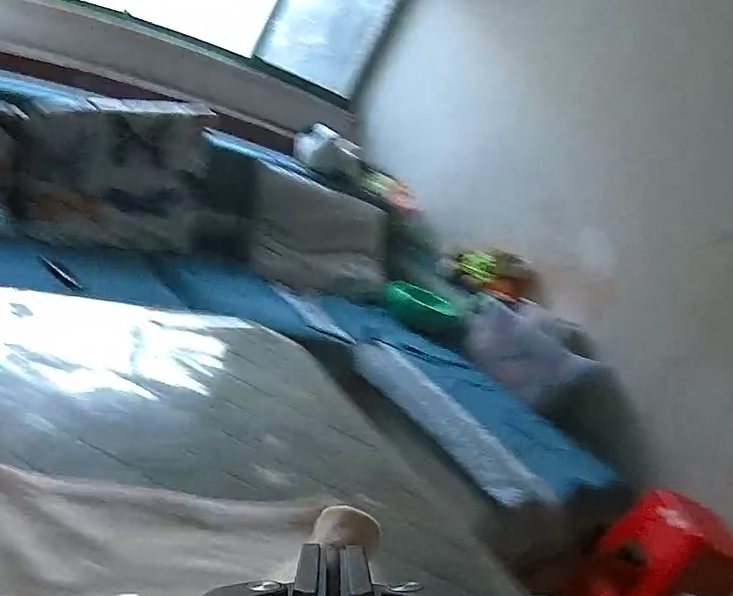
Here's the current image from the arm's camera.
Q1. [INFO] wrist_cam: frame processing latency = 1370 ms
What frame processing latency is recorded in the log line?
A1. The recorded frame processing latency is 1370 ms.

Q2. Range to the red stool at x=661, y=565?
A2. ~1.29 m

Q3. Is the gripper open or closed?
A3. Closed, or nearly closed.

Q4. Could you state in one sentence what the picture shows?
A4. The picture shows a blurred indoor view of a blue-covered seating area with cushions and various items along a wall, seen from above a gripper.

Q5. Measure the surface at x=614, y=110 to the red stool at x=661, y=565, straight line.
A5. ~1.66 m

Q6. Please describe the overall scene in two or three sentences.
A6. The photo shows a tilted, blurred view of a room with a long blue-covered seat running beneath a window and along a pale wall. Cushions, a green bowl-like container and assorted colourful items rest on the seat, and a bright red plastic object stands at the lower right. In the foreground, a large surface reflects the light, with beige material and the gripper at the bottom edge.

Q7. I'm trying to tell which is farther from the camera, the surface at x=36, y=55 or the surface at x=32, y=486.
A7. the surface at x=36, y=55

